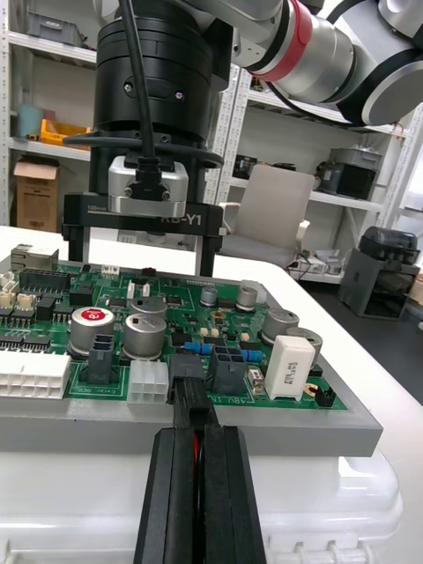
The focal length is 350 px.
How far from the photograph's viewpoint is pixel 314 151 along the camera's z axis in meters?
3.168

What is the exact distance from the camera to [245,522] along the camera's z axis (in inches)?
3.05

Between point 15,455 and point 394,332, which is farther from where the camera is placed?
point 394,332

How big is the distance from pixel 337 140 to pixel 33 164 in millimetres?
2568

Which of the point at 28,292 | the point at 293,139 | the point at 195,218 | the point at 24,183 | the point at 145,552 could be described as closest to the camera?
the point at 145,552

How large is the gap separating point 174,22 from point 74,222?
0.520 ft

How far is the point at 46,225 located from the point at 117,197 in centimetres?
253.9

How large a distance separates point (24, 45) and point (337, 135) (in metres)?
2.532

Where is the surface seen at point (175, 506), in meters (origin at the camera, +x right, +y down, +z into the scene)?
(-0.008, 0.053, 0.080)

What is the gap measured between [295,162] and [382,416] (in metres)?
3.103

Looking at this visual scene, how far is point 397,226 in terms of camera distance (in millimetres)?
3134

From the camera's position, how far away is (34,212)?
2.386 m

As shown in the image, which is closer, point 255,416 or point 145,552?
point 145,552

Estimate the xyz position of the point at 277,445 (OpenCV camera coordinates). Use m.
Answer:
(0.027, 0.064, 0.134)

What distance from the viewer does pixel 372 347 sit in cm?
232.5

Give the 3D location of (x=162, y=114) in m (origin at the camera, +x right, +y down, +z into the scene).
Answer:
(-0.033, -0.120, 0.248)

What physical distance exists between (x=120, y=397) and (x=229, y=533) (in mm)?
69

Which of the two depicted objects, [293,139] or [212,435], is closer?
[212,435]

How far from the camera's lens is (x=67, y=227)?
254 mm

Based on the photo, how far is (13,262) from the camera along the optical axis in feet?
0.731

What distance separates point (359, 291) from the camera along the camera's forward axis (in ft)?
9.583

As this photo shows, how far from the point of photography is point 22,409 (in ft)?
0.380

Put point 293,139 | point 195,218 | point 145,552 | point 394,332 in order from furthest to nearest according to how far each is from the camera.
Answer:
point 293,139, point 394,332, point 195,218, point 145,552
